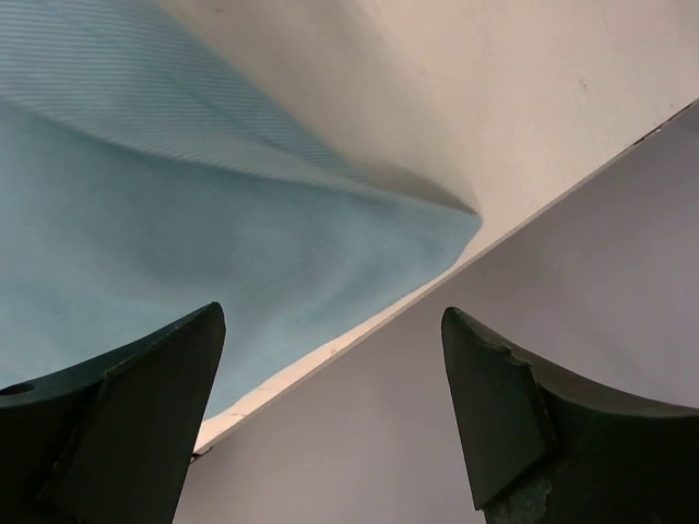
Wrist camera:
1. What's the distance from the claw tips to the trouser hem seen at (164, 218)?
8.6 cm
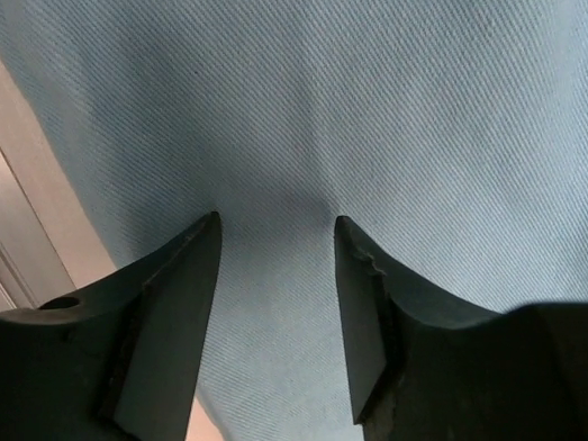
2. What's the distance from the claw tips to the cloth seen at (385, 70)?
6.2 cm
